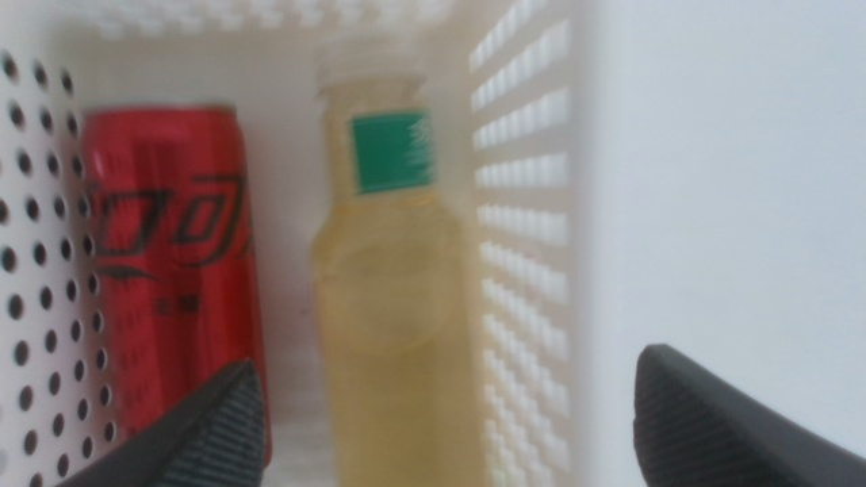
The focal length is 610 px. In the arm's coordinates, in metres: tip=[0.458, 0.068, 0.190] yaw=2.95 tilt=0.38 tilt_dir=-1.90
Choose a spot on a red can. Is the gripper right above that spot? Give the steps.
Red can: at (171, 257)
Spot straight below the gripper: (435, 328)
Gap right in the image ≈ -0.086 m
Gap up in the image ≈ 0.029 m
Image right, in the arm's axes = (cos(yaw), sin(yaw)) = (cos(2.95), sin(2.95)) = (-0.982, 0.190)
Image up, in the arm's axes = (-sin(yaw), cos(yaw)) = (-0.190, -0.982)
Move = gap right · image right + gap up · image up = -0.086 · (-0.982, 0.190) + 0.029 · (-0.190, -0.982) = (0.079, -0.045) m
Goal = tip + move = (0.458, 0.068) + (0.079, -0.045) = (0.537, 0.023) m
Distance to move = √(0.079² + (-0.045)²) = 0.091 m
Lined up (within 0.02 m)? 0.091 ≥ 0.02, so no
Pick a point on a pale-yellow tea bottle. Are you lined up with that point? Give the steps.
Pale-yellow tea bottle: at (393, 298)
Spot straight below the gripper: (435, 328)
Gap right in the image ≈ -0.014 m
Gap up in the image ≈ 0.011 m
Image right, in the arm's axes = (cos(yaw), sin(yaw)) = (cos(2.95), sin(2.95)) = (-0.982, 0.190)
Image up, in the arm's axes = (-sin(yaw), cos(yaw)) = (-0.190, -0.982)
Move = gap right · image right + gap up · image up = -0.014 · (-0.982, 0.190) + 0.011 · (-0.190, -0.982) = (0.012, -0.013) m
Goal = tip + move = (0.458, 0.068) + (0.012, -0.013) = (0.470, 0.055) m
Distance to move = √(0.012² + (-0.013)²) = 0.018 m
Lined up (within 0.02 m)? 0.018 < 0.02, so yes
